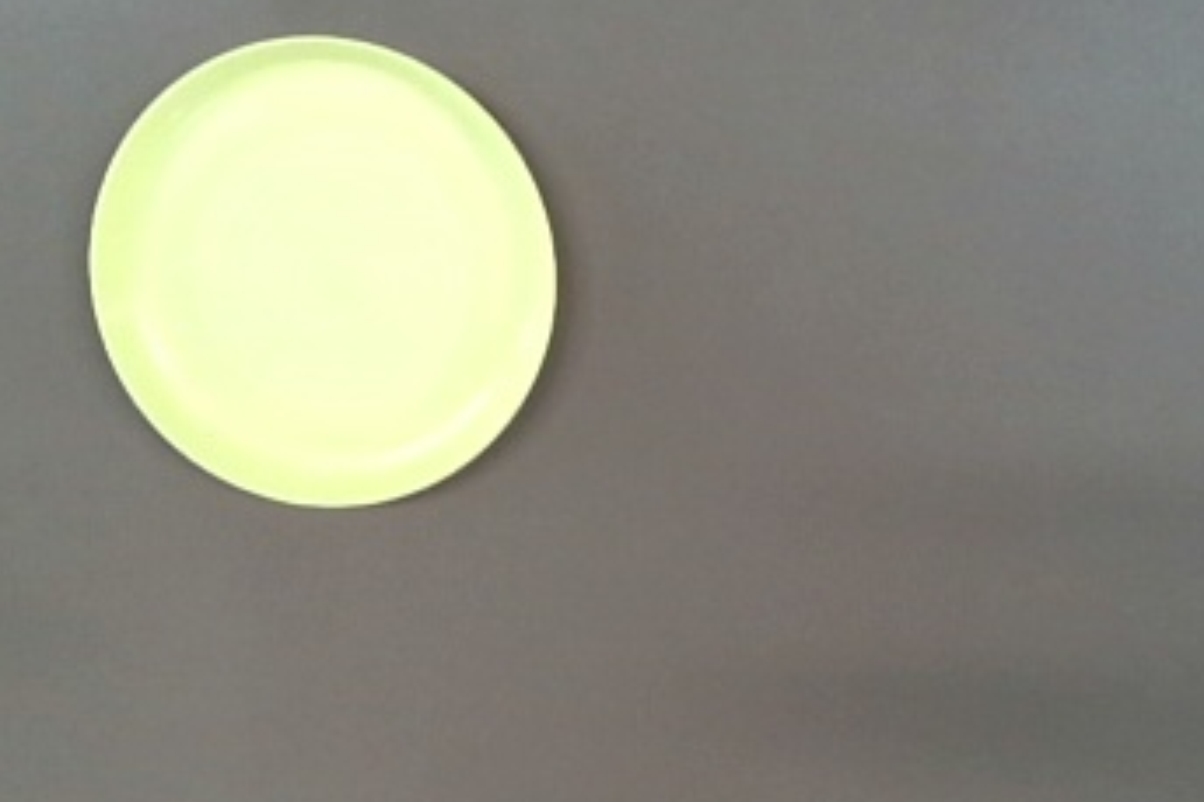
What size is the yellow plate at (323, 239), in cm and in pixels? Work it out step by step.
Physical span ≈ 18.4 cm
Edge pixels: (323, 40), (323, 506)
Span in the image = 506 - 40 = 466 px
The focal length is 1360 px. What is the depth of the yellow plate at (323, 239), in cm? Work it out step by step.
Depth = focal length * physical span / span in the image = 1360 * 18.4 / 466 = 53.7 cm
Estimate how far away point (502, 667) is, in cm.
60.2
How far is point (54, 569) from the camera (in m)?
0.588
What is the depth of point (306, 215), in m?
0.541
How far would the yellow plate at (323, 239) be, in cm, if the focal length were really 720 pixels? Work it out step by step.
Depth = focal length * physical span / span in the image = 720 * 18.4 / 466 = 28.4 cm
